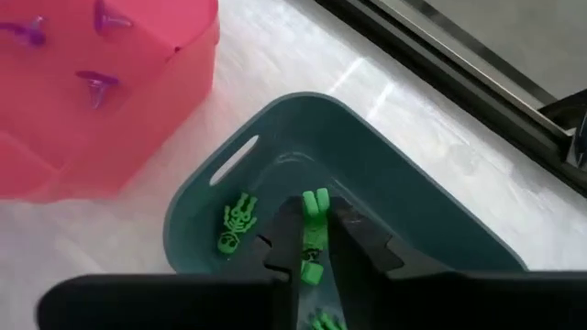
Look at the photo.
Q: gripper pushed 0.06 m where it points... still short of the teal bin at (414, 198)?
A: No
Q: distance left right from fingers to the teal bin at (414, 198)?
A: 0.052 m right
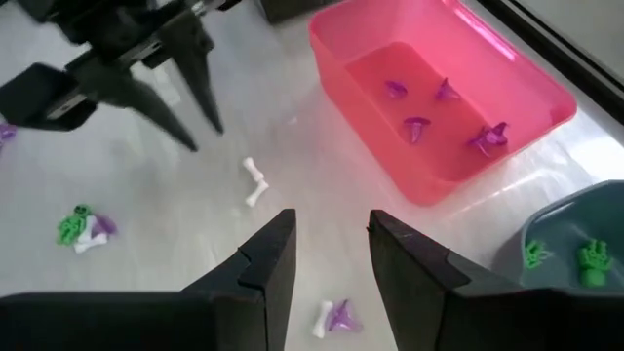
Q: gripper pushed 0.3 m where it points... still short of the white bone at (257, 191)?
A: No
Q: distance left right from fingers to the white bone at (257, 191)?
A: 0.055 m left
